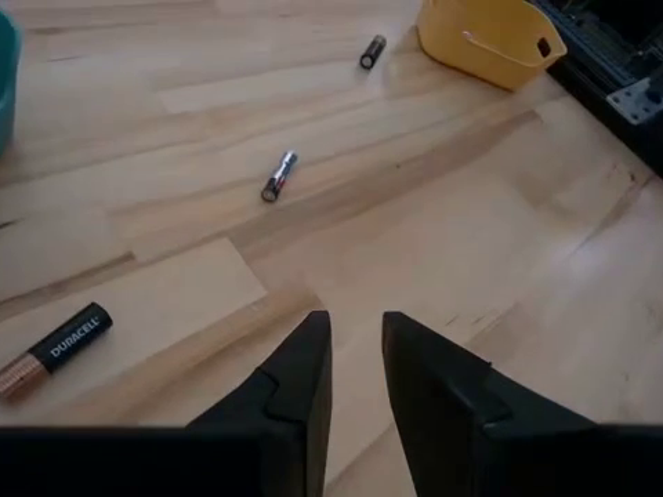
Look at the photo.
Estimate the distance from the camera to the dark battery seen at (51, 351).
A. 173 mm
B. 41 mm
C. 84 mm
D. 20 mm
A.

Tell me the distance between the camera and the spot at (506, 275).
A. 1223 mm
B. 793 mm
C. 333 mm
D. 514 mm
C.

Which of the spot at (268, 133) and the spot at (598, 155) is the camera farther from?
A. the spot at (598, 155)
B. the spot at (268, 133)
A.

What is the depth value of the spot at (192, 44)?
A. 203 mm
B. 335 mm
B.

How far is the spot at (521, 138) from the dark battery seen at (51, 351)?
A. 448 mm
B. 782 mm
A.

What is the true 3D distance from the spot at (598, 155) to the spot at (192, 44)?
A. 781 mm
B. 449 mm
B.

